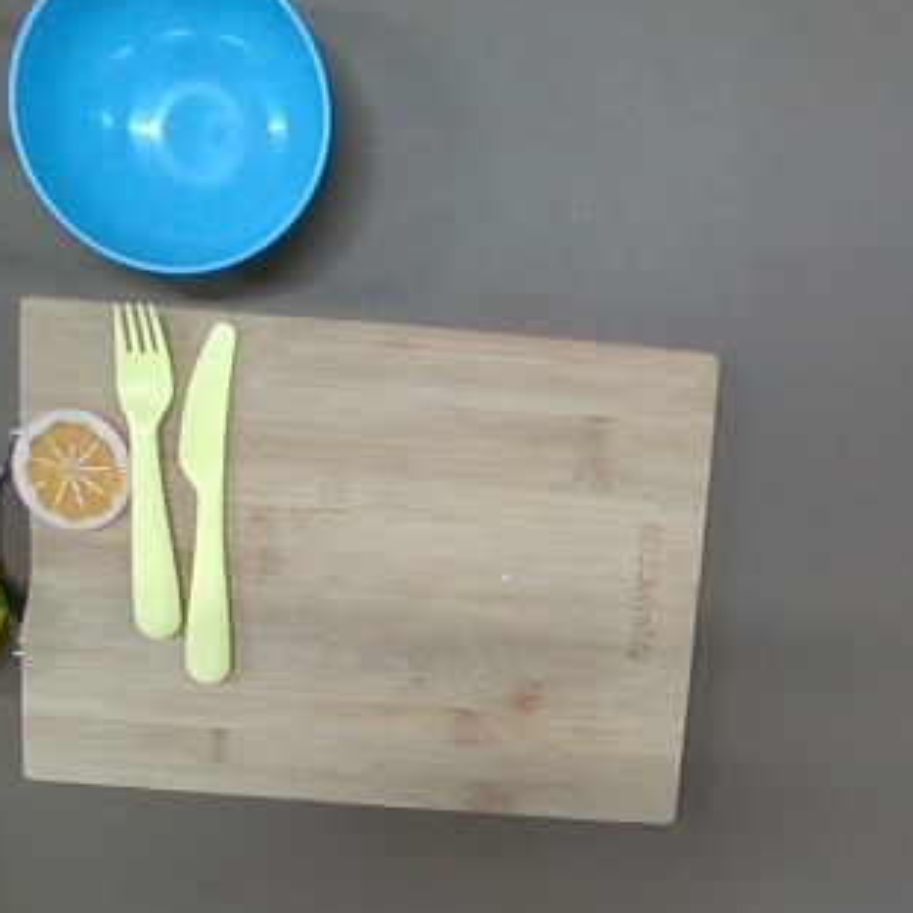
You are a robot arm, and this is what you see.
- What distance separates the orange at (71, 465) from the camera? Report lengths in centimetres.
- 53.7cm
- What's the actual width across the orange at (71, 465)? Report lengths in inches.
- 2.2in
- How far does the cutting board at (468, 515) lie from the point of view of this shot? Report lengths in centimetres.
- 55.1cm
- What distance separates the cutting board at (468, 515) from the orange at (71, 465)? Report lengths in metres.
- 0.189m
